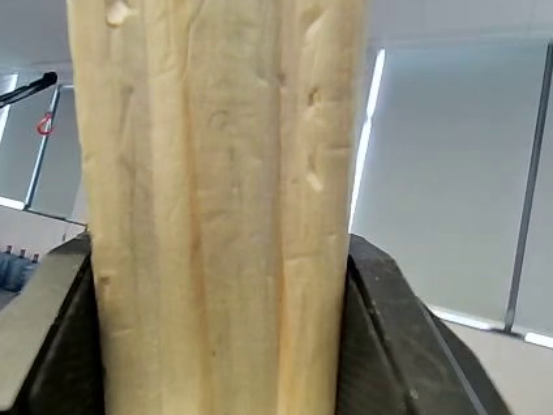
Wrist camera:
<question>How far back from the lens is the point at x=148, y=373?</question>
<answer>6.9 cm</answer>
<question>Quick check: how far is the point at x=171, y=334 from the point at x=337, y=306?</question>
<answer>2.9 cm</answer>
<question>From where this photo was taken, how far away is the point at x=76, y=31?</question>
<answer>5.9 cm</answer>
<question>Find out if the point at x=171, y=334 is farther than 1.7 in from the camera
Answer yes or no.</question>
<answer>yes</answer>
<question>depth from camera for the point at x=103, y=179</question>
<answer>6.2 cm</answer>
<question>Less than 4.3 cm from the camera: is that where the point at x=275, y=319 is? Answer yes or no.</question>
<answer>no</answer>
